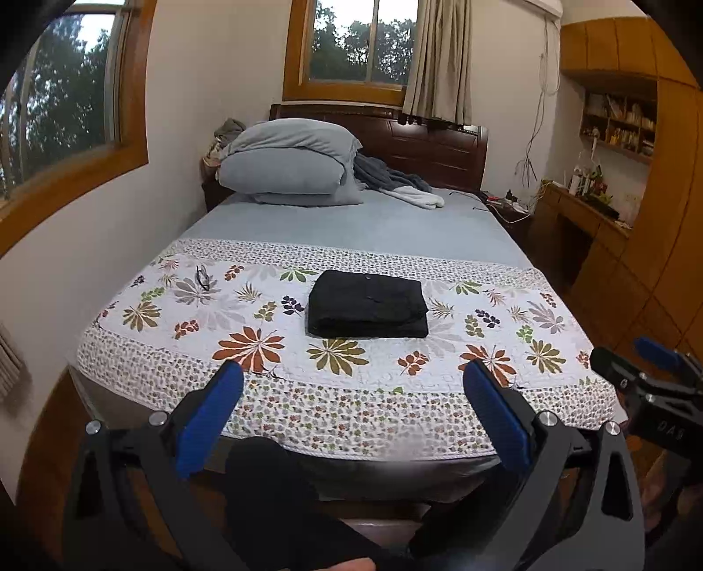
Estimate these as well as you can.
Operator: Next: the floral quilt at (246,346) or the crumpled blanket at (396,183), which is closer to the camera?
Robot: floral quilt
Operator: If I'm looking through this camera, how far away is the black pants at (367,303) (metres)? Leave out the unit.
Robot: 0.732
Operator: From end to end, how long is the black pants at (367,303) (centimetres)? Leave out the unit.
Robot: 33.4
